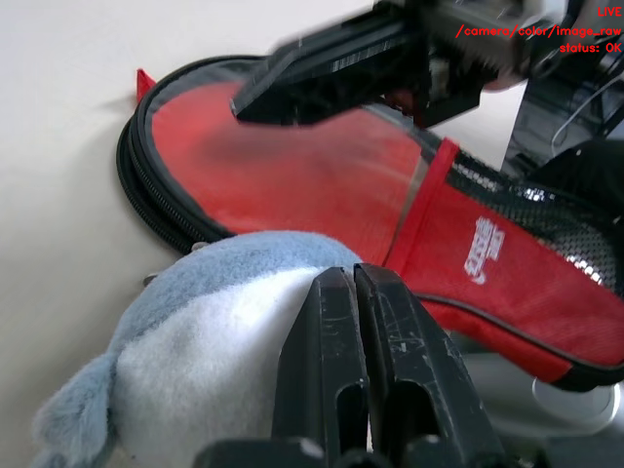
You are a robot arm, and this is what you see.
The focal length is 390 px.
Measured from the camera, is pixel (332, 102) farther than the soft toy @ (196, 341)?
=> Yep
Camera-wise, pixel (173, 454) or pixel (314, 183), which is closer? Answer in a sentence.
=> When pixel (173, 454) and pixel (314, 183) are compared by distance to the camera, the closer is pixel (173, 454).
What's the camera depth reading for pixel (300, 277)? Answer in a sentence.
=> From where the picture was taken, pixel (300, 277) is about 10.0 cm away.
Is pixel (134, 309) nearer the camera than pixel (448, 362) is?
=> Nope
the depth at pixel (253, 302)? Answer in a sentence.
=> The distance from the camera to pixel (253, 302) comes out to 9.1 cm.
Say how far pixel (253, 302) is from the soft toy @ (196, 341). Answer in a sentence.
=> The vector from pixel (253, 302) to the soft toy @ (196, 341) has a length of 1.5 cm.
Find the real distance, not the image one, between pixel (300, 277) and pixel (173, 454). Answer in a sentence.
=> The direct distance between pixel (300, 277) and pixel (173, 454) works out to 4.8 cm.
